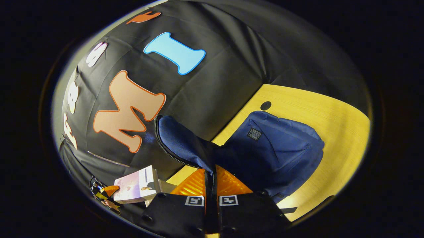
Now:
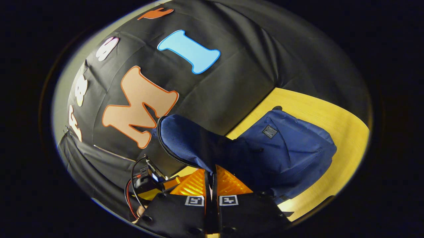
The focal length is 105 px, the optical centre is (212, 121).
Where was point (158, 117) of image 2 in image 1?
[147, 120]
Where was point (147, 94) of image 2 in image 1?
[134, 98]
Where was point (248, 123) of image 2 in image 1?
[238, 121]
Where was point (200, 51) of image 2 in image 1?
[185, 51]
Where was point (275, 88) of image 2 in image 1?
[264, 84]
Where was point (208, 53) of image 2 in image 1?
[194, 53]
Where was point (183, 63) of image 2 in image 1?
[169, 65]
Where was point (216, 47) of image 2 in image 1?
[202, 47]
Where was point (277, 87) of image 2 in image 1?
[265, 83]
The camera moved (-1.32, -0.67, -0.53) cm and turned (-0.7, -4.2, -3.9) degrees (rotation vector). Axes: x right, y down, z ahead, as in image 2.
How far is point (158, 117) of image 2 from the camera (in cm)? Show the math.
Same point in image 1: (147, 120)
Lens distortion: too large to triangulate
Depth by eye ≈ 42.4 cm
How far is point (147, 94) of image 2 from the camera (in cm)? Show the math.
Same point in image 1: (134, 98)
Lens distortion: too large to triangulate
Depth by eye ≈ 37.5 cm
